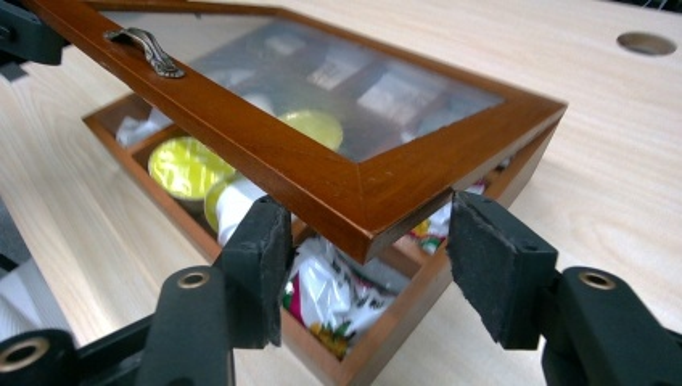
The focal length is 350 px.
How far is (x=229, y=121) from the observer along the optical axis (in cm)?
11.0

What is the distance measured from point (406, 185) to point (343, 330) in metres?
0.09

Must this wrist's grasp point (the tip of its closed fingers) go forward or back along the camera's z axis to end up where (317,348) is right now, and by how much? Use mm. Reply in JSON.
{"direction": "forward", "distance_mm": 23}

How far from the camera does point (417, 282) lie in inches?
5.70

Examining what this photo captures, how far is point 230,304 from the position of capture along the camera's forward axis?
0.232ft

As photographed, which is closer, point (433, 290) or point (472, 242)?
point (472, 242)

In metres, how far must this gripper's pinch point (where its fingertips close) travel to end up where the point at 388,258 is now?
0.07

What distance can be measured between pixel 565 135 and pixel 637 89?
0.331 feet

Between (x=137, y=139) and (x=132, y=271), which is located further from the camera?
(x=137, y=139)

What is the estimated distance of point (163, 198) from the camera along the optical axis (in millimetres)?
195

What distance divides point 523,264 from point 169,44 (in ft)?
0.75

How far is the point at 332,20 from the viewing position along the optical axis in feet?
1.43

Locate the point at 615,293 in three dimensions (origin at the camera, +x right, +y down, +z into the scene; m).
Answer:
(0.048, 0.018, 0.061)

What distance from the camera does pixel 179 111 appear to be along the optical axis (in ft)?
0.38

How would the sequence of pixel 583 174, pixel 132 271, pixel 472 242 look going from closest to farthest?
1. pixel 472 242
2. pixel 132 271
3. pixel 583 174

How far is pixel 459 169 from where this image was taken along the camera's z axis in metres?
0.11

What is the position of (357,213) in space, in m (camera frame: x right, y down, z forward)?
(0.004, 0.005, 0.082)

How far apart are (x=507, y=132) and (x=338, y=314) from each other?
0.12 metres

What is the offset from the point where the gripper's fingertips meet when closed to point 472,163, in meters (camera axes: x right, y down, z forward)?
(0.036, -0.016, 0.005)

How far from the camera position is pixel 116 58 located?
0.14 m

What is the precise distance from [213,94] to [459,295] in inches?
6.40

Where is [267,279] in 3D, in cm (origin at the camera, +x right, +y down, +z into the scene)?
(-1.5, 1.8, 7.3)

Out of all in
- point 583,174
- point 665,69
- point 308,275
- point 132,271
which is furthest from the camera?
point 665,69

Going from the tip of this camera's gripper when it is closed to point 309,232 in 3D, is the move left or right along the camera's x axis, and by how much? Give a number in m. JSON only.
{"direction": "left", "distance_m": 0.024}

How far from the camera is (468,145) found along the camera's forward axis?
0.14 metres

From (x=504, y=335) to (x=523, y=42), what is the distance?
38.5cm

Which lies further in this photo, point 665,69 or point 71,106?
point 71,106
